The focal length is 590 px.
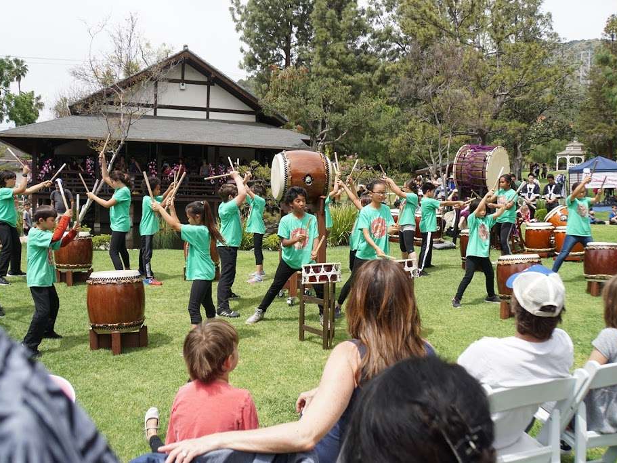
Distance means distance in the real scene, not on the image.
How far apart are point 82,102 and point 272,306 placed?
49.9 feet

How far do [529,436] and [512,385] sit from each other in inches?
13.3

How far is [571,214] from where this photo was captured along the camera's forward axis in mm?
9076

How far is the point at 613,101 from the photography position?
1917 cm

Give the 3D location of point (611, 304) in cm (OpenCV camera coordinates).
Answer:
(171, 41, 335)

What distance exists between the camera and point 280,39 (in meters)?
34.1

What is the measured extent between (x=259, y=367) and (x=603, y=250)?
5916 mm

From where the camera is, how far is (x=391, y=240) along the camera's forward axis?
15639 millimetres

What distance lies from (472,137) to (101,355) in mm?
25374

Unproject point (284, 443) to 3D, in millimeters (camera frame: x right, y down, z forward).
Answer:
(-76, 657, 1839)

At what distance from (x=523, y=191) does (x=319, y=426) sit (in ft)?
53.5

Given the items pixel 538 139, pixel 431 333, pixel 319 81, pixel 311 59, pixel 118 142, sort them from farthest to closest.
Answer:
pixel 538 139
pixel 311 59
pixel 319 81
pixel 118 142
pixel 431 333

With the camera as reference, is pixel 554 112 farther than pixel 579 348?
Yes

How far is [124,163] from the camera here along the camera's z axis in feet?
66.6

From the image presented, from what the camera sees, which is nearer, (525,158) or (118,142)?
(118,142)

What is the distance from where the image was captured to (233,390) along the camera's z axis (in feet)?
9.30

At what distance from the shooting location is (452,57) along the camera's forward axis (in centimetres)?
2642

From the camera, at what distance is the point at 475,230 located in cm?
782

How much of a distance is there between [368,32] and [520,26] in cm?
766

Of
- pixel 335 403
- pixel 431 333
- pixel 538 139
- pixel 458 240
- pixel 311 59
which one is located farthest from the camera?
pixel 538 139

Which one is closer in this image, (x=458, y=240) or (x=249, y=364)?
(x=249, y=364)

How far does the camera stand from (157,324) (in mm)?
7208

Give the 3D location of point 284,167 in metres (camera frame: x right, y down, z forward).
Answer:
(-0.33, -0.86, 8.00)
